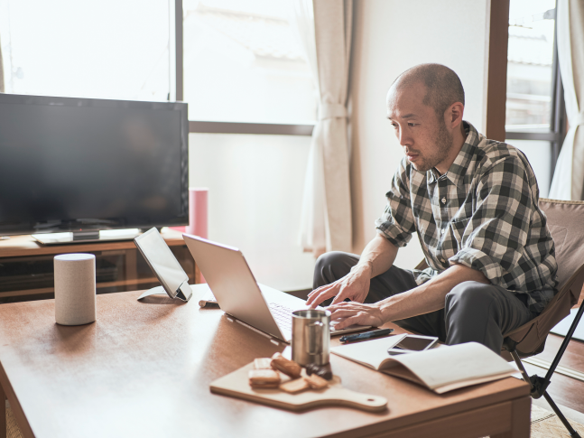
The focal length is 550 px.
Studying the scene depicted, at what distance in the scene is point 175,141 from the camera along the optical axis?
257 cm

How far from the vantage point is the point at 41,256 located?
2.24 m

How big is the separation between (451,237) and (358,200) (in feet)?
5.86

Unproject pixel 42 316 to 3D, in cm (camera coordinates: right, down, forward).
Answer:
(-58, 23, 130)

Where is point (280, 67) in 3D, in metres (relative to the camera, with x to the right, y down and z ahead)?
(-0.07, -0.91, 3.29)

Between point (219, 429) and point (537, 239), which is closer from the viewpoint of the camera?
point (219, 429)

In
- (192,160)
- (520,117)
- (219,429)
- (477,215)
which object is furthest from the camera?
(520,117)

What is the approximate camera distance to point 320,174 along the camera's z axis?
3188mm

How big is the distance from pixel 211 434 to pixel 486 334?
735 mm

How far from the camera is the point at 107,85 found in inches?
111

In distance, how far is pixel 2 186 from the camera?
2240 millimetres

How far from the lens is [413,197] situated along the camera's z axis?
5.70ft

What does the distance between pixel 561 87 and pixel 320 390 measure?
13.9ft

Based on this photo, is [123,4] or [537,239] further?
[123,4]

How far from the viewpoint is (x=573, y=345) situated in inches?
98.1

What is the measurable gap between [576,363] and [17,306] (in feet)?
6.88

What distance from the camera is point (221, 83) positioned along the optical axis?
10.2 ft

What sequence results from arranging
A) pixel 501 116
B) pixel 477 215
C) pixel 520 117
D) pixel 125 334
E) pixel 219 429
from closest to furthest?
pixel 219 429 < pixel 125 334 < pixel 477 215 < pixel 501 116 < pixel 520 117

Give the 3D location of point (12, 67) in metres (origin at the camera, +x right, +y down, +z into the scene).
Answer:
(-1.31, -0.71, 2.58)

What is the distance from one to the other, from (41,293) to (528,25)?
381cm

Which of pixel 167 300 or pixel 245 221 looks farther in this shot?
pixel 245 221

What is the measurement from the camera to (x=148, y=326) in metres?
1.21

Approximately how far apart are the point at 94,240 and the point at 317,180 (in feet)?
4.37
